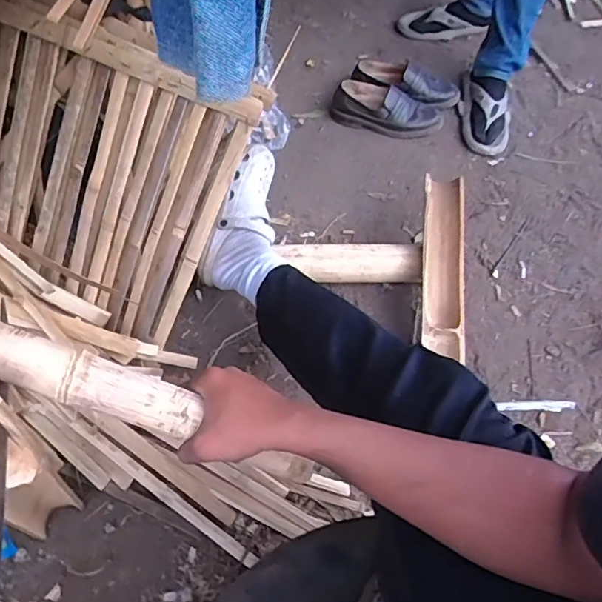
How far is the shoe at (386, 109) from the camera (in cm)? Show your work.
Edges: (332, 96), (441, 124)
Real size parallel to the image plane ≈ 28.9 cm
Apparent size = √((441 - 332)² + (124 - 96)²) = 113 px
Focal length ≈ 520 px
Distance from the camera = focal length × real size / apparent size = 520 × 28.9 / 113 = 133.0 cm
